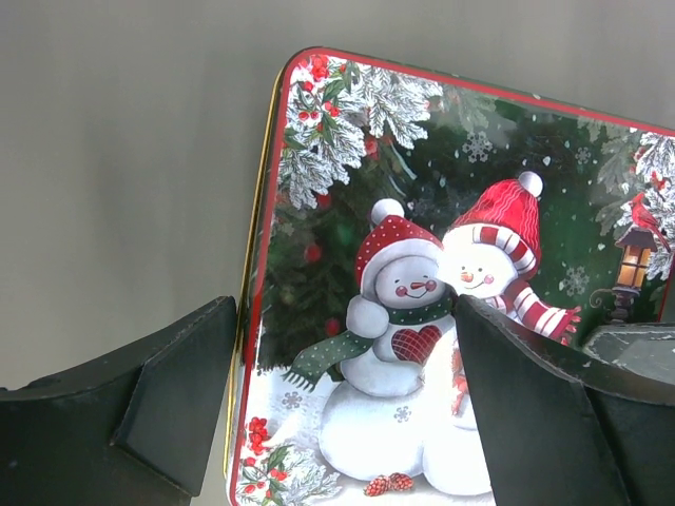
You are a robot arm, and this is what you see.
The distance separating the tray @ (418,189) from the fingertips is 5.2 cm.
